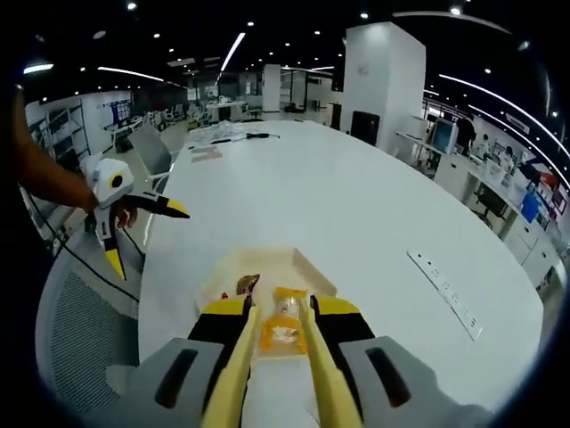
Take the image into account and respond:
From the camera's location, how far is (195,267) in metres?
0.333

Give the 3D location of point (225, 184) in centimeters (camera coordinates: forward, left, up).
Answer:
(60.2, 18.7, 10.2)

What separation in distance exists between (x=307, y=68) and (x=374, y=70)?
4706 mm

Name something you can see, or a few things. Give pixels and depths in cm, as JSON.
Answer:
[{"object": "orange snack packet", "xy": [284, 323], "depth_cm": 23.5}]

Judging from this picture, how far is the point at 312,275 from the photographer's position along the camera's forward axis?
308 millimetres

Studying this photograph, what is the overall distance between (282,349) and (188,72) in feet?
25.564

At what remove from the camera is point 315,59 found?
4.829 metres

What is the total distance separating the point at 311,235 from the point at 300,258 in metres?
0.099

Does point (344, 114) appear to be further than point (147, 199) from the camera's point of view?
Yes

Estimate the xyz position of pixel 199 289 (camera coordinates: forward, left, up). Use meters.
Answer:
(0.295, 0.147, -0.133)

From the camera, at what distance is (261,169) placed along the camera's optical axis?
0.694 m

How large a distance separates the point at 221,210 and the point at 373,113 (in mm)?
2831

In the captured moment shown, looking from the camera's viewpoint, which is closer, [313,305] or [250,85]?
[313,305]

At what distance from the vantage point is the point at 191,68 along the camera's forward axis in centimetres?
465.8

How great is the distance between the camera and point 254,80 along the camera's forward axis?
5.483 metres

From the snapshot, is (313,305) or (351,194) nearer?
(313,305)

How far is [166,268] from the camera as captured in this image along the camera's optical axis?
32.1 centimetres

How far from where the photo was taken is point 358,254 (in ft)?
1.226
